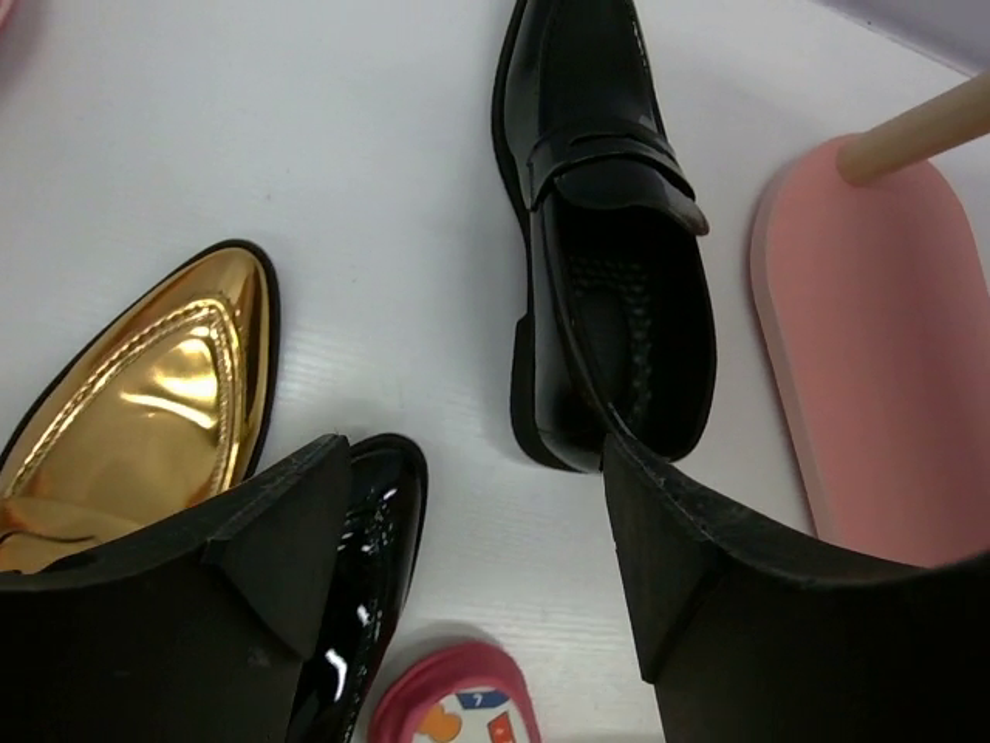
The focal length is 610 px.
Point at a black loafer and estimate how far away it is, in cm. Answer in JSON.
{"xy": [616, 328], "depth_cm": 30.7}
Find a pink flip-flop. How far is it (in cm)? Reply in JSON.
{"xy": [466, 695], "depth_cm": 29.0}
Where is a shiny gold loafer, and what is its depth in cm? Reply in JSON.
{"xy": [152, 421], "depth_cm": 24.7}
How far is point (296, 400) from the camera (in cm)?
30.8
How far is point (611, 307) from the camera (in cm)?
30.7
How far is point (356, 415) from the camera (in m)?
0.32
